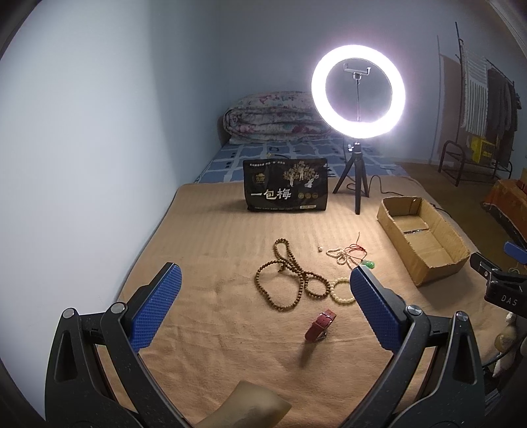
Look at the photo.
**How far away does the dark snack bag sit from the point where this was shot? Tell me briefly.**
Somewhere near 0.565 meters.

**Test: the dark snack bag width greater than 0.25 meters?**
Nope.

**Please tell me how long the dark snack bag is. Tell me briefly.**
Probably 0.233 meters.

